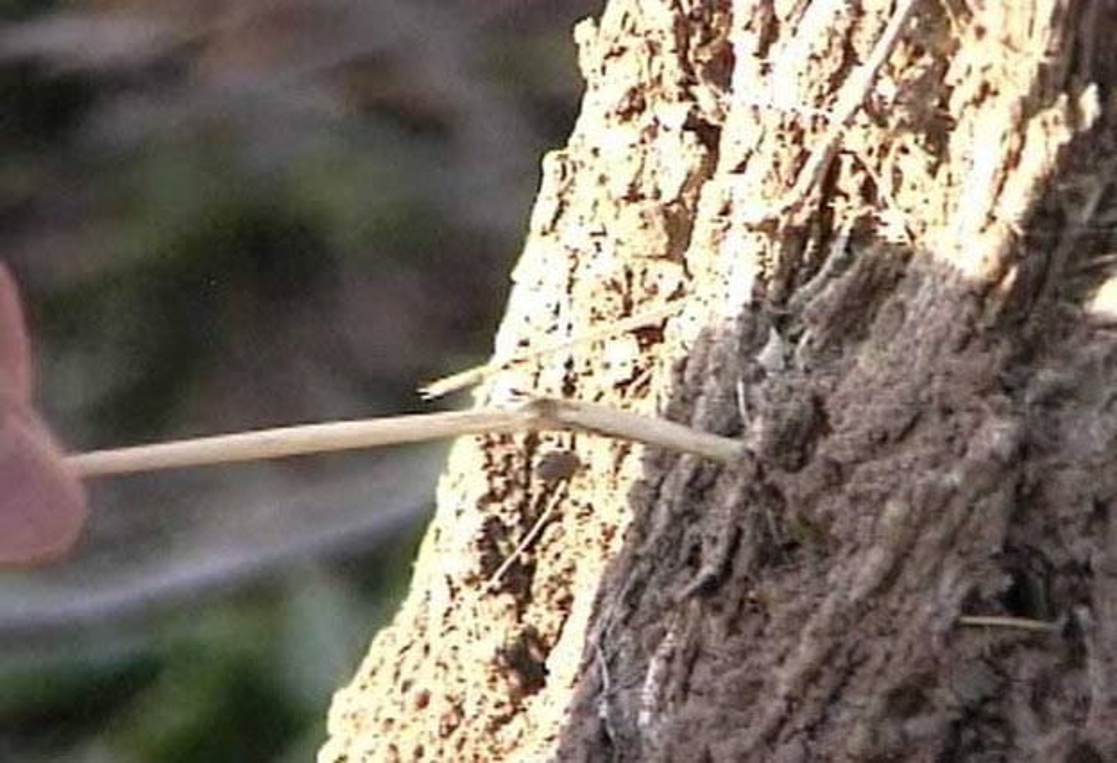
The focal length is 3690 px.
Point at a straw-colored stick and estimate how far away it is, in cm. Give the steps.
Position in the image: (400, 436)
Endpoints: (72, 457), (733, 441)
Size in pixels = sqrt((733 - 72)^2 + (457 - 441)^2) = 661 px
True size: about 7.5 cm
Distance = focal length * true size / size in pixels = 3690 * 7.5 / 661 = 41.9 cm
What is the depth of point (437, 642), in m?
0.469
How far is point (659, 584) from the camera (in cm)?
43.0
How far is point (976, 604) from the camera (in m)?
0.409
